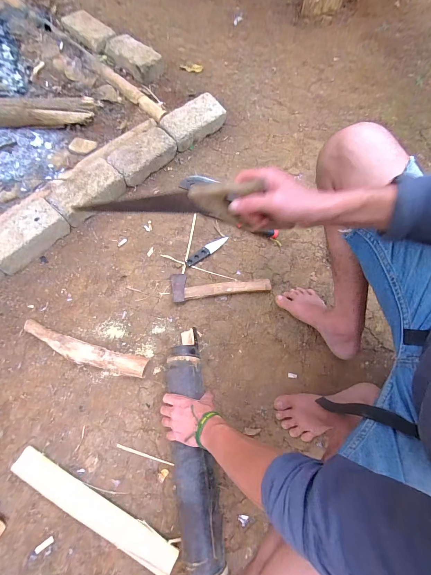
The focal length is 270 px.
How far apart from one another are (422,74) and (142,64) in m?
1.123

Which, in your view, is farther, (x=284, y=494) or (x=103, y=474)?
(x=103, y=474)

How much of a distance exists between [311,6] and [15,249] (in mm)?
1480

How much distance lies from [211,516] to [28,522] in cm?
39.3

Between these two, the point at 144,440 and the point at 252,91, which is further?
the point at 252,91

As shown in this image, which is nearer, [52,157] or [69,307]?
[69,307]

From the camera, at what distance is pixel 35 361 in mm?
700

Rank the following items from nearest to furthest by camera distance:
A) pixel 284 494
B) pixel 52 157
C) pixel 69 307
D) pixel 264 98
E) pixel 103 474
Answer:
pixel 284 494 < pixel 103 474 < pixel 69 307 < pixel 52 157 < pixel 264 98

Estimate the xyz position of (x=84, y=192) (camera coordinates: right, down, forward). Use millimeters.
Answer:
(-378, -273, 793)

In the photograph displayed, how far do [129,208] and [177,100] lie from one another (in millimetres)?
752

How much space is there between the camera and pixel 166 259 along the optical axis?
79.6 cm

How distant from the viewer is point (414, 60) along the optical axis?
115.2cm

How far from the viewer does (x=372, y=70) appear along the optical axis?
1113mm

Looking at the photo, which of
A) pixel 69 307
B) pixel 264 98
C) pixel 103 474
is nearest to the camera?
pixel 103 474

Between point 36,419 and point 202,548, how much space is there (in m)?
0.459

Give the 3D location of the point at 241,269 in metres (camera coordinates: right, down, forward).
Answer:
(0.075, -0.052, 0.787)

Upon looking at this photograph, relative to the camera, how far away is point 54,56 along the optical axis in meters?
1.014

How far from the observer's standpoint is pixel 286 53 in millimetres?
1133

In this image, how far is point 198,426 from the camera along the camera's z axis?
0.514 meters

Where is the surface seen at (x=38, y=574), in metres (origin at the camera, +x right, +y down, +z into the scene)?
(-0.350, 0.567, 0.543)

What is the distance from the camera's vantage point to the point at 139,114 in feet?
3.056

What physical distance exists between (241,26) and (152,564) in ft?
6.019

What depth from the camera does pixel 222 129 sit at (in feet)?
3.157
